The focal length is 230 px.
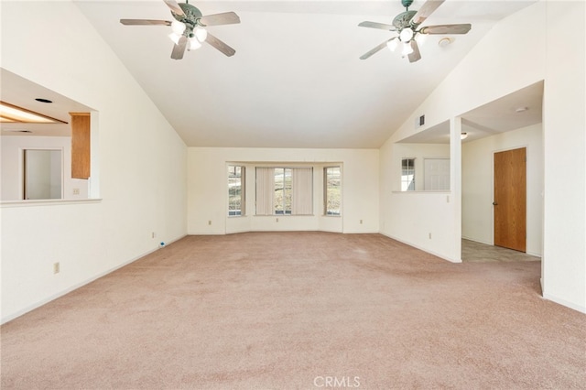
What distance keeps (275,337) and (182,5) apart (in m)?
3.17

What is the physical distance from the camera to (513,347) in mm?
1643

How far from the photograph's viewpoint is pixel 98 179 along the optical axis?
3.06 metres

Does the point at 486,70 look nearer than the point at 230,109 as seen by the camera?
Yes

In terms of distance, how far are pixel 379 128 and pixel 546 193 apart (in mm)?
3333

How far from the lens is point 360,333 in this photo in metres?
1.80

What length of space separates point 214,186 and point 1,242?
430cm

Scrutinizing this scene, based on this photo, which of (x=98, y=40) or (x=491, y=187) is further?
(x=491, y=187)

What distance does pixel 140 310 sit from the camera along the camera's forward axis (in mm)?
2168

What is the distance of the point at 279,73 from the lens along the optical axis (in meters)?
3.73

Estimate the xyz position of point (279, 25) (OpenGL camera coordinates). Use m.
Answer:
(-0.17, 2.21, -2.97)

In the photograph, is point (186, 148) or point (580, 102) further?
point (186, 148)

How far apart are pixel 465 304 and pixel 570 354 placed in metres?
0.73

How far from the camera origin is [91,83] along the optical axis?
2936 millimetres

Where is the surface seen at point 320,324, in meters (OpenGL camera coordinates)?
(0.23, -1.10, -1.94)

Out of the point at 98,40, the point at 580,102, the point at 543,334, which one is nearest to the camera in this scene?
the point at 543,334

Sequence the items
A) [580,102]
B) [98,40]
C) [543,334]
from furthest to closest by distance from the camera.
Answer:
[98,40]
[580,102]
[543,334]

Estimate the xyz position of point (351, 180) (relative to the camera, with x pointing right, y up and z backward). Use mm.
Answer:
(1632, 398, -6426)

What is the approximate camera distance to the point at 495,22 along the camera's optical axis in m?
2.91

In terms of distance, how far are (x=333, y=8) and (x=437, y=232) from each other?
382cm

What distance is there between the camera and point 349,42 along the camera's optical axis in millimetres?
3170

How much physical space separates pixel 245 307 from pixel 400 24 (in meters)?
3.37

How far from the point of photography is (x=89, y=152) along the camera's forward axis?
313 cm
